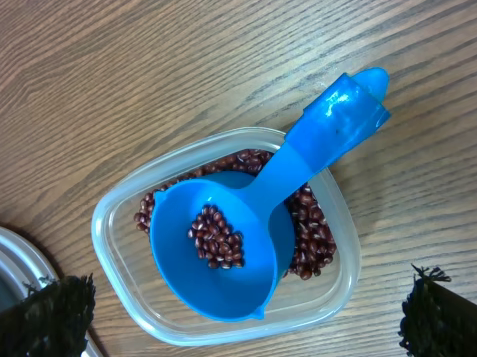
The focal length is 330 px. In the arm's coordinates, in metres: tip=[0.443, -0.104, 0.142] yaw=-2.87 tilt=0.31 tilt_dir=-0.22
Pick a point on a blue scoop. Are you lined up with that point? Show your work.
Blue scoop: pixel (226, 293)
Where the gripper would land: (302, 188)
Gap right in the image ~ -0.044 m
Gap up in the image ~ -0.073 m
Image right, in the arm's axes = (cos(yaw), sin(yaw)) = (cos(-2.87), sin(-2.87)) = (-0.963, -0.268)
Image up, in the arm's axes = (-sin(yaw), cos(yaw)) = (0.268, -0.963)
Move = gap right * image right + gap up * image up = -0.044 * (-0.963, -0.268) + (-0.073) * (0.268, -0.963) = (0.023, 0.082) m
Target = tip + move = (0.443, -0.104) + (0.023, 0.082) = (0.466, -0.022) m
Length of the move = sqrt(0.023**2 + 0.082**2) = 0.085 m
Lined up (within 0.02 m)? 0.085 >= 0.02, so no
